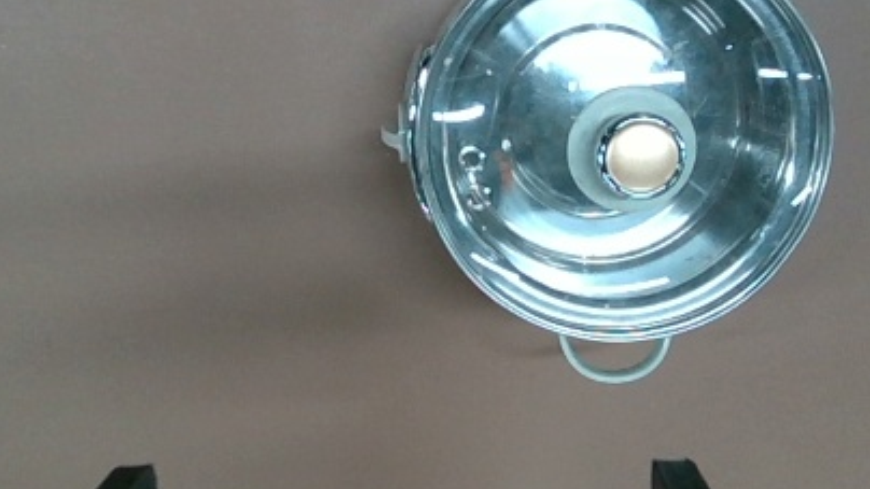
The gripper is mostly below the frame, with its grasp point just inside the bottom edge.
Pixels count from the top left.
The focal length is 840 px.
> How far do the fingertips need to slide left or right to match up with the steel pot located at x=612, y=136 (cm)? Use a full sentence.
Taken left-right from the claw, the steel pot located at x=612, y=136 is located 9.2 cm to the right.
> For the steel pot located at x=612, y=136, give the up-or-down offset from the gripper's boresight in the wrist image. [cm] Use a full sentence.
Relative to where the jaws point in the wrist view, the steel pot located at x=612, y=136 is 4.7 cm up.
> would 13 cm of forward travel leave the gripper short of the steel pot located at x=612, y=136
Yes.
